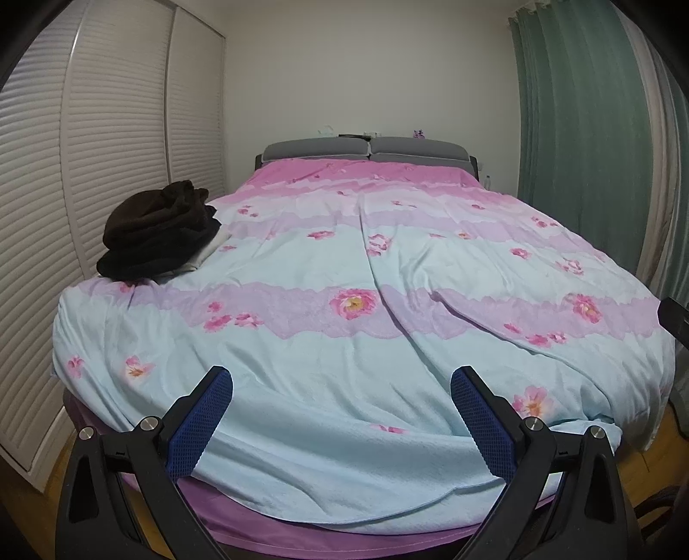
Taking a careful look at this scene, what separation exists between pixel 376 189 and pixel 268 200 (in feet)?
1.50

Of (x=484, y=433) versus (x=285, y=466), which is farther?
(x=285, y=466)

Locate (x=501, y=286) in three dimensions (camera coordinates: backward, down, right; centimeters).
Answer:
(-44.3, -1.1, 30.9)

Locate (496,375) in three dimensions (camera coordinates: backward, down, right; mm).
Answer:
(-261, 98, 182)

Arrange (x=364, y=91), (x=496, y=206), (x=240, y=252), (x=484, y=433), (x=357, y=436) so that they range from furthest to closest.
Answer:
(x=364, y=91), (x=496, y=206), (x=240, y=252), (x=357, y=436), (x=484, y=433)

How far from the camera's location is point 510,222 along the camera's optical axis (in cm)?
73.6

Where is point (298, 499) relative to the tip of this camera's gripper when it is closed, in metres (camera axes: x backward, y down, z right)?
(-0.032, 0.132, -0.034)

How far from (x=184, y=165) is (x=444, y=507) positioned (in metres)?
2.16

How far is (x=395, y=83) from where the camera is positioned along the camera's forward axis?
180.7cm

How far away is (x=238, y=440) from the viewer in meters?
0.21

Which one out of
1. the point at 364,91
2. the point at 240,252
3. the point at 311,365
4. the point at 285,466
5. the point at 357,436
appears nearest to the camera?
the point at 285,466

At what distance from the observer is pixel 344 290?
45.6cm

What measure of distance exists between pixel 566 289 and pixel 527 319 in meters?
0.18

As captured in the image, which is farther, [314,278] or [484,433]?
[314,278]

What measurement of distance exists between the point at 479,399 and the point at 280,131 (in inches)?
100.72

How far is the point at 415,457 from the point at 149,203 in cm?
69.6

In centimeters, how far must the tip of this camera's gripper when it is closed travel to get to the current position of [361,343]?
21.5

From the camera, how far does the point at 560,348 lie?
0.28m

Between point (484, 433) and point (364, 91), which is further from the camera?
point (364, 91)

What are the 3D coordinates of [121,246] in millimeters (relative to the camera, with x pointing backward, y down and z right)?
(-435, -103, -493)

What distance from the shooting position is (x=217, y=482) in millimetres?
167

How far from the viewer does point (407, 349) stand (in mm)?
325

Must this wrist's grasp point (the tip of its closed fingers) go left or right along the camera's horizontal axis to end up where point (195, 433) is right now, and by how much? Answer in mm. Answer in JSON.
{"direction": "left", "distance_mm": 48}

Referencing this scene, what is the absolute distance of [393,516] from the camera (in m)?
0.15

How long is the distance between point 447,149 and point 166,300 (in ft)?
7.53

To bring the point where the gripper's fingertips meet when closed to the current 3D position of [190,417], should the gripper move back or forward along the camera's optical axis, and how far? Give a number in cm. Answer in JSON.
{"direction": "back", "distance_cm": 6.3}

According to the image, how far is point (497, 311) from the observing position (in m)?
0.40
